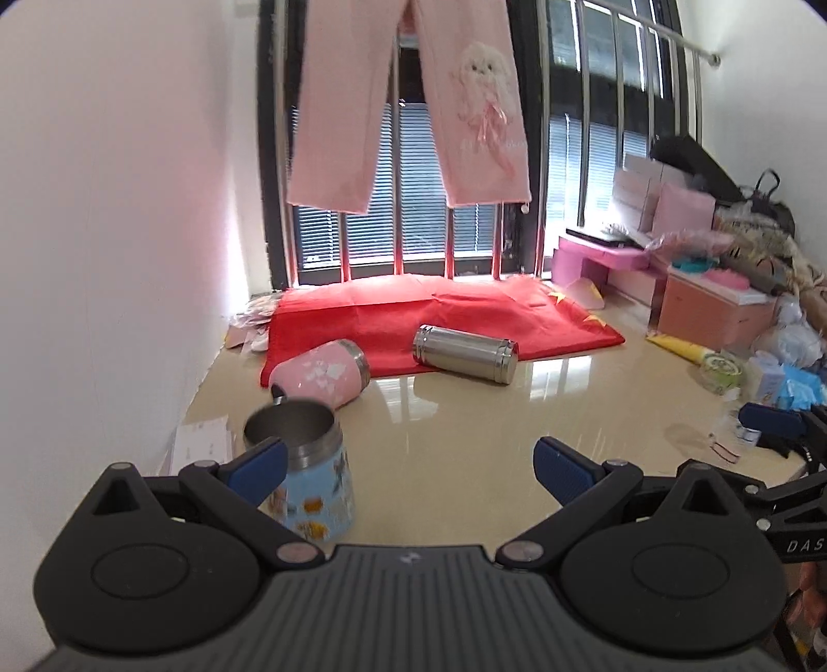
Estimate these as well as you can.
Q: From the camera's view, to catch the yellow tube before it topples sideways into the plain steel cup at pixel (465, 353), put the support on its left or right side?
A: left
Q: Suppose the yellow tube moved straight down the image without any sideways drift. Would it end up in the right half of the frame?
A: yes
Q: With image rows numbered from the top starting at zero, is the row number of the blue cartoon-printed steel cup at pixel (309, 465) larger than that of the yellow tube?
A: yes
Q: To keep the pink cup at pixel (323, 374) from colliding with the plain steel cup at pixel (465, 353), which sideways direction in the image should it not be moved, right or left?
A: right
